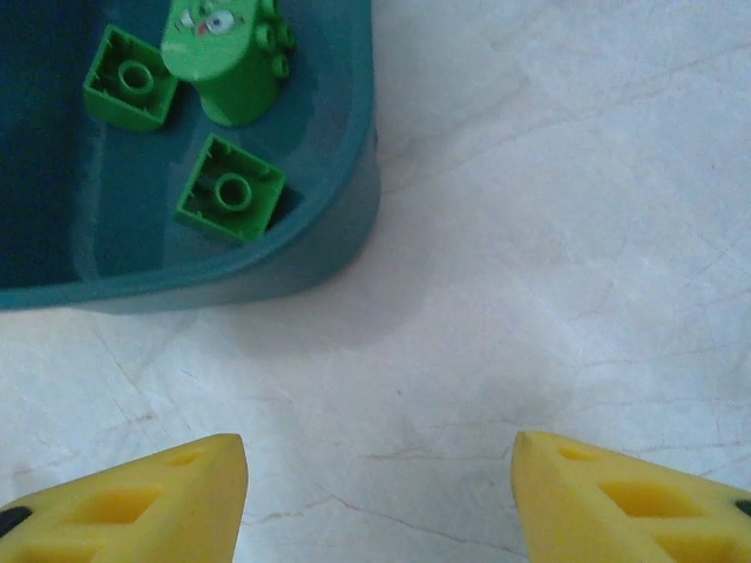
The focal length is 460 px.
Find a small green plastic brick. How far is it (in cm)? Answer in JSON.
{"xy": [129, 87], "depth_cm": 20.5}
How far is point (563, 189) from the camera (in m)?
0.164
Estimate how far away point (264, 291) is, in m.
0.155
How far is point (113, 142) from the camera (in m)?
0.218
